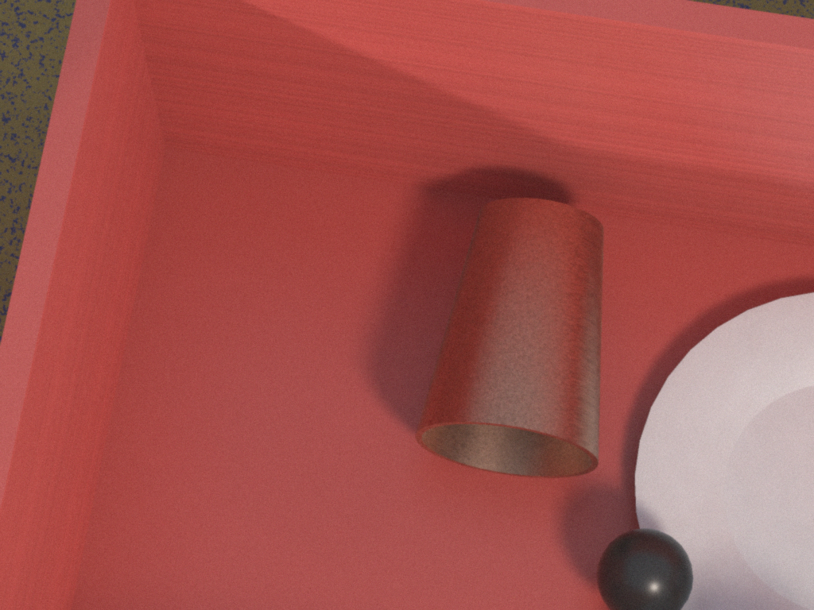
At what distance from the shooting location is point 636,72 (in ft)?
3.482

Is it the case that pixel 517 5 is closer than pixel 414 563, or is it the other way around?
pixel 517 5

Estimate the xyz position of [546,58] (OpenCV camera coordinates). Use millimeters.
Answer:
(58, -103, 1062)

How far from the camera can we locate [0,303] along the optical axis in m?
1.209

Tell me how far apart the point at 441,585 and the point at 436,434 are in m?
0.069

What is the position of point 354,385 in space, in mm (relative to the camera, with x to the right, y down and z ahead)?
(-24, 38, 1194)

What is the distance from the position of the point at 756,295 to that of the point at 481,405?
174mm

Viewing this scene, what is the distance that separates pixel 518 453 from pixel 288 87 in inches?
7.91

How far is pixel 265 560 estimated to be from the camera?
116.7 centimetres

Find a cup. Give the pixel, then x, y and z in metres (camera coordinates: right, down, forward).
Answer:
[522,345], at (0.051, 0.018, 1.119)

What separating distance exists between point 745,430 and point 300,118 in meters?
0.252

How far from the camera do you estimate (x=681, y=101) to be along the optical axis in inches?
42.58

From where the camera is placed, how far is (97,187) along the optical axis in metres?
1.055

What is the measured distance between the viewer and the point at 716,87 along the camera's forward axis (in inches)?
41.84

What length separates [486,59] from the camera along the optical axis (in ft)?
3.518

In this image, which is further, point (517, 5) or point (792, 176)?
point (792, 176)

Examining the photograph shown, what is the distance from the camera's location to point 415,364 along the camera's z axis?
1.198 m
